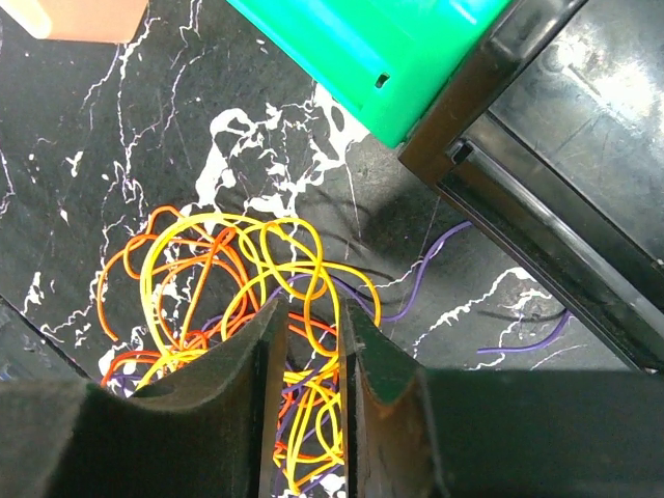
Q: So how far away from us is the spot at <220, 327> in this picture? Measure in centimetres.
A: The depth is 22.9 cm.
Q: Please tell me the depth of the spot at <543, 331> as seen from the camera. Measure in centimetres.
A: Close to 17.9 cm.
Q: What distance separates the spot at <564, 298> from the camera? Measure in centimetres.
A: 13.8 cm or so.
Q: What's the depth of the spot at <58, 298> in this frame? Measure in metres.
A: Estimated at 0.278 m.
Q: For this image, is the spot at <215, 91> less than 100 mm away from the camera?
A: No.
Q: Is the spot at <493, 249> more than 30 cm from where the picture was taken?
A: No.
